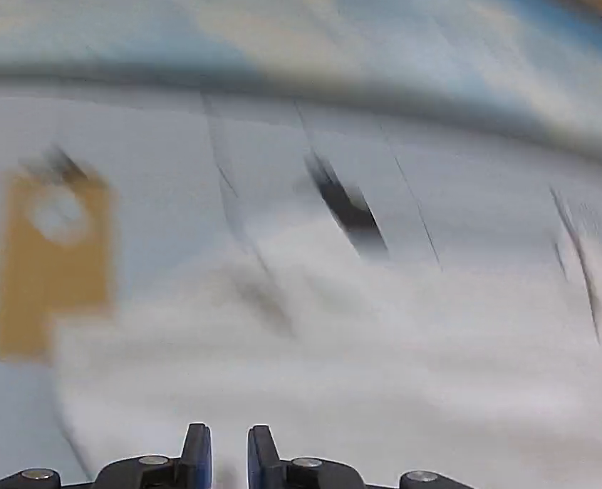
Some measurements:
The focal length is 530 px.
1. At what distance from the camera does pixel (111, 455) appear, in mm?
197
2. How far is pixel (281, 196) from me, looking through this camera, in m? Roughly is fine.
0.32
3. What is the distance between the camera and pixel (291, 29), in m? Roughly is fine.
0.44
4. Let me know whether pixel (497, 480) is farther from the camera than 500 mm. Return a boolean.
false
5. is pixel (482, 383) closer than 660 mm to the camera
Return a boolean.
true
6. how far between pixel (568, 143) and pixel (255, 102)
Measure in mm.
361
